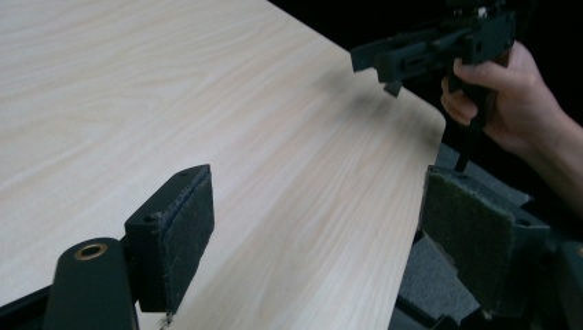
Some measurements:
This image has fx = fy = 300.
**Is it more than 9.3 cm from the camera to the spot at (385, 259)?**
yes

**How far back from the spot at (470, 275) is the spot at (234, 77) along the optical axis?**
21.8 cm

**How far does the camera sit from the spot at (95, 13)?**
28.4 cm

